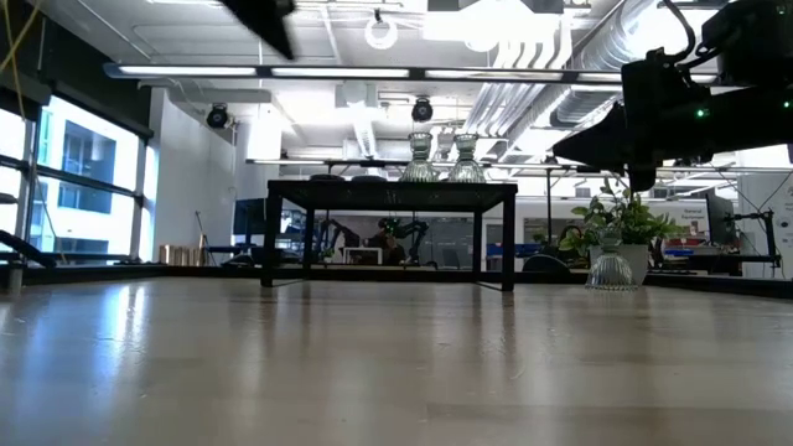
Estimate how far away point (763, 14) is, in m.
0.358
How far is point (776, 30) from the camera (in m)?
0.354
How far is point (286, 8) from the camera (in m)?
0.438
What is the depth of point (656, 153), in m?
0.398
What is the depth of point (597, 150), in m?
0.425
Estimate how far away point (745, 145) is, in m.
0.375
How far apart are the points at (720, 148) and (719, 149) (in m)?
0.002
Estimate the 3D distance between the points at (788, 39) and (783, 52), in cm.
1.4
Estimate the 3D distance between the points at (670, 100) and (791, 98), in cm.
8.6
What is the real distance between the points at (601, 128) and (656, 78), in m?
0.086
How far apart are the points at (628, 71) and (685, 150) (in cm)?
10.6
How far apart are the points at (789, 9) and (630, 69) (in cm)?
15.4
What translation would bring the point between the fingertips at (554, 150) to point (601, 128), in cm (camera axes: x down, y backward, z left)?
-1.7, 3.8, -3.5
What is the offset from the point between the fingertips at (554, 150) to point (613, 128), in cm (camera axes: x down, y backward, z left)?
-1.6, 4.2, -4.6
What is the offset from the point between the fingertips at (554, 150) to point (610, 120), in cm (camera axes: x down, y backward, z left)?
-2.3, 4.4, -4.1
